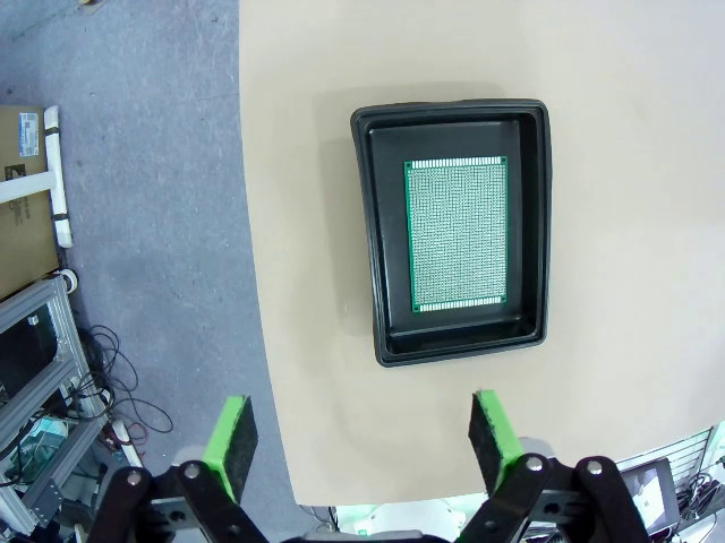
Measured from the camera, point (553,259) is 318mm away.
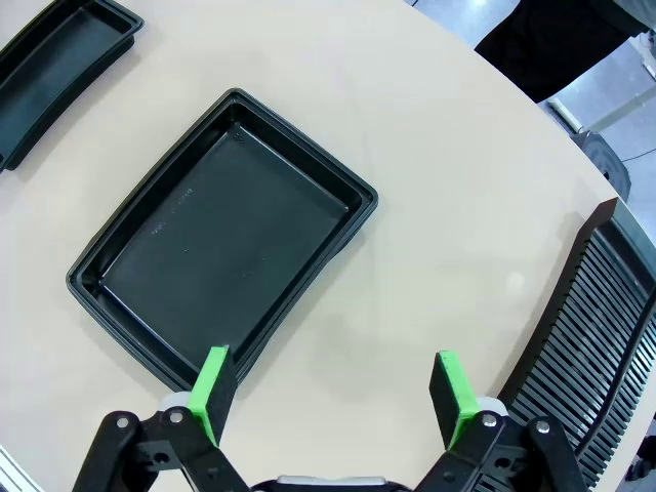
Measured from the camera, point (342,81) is 297mm away.
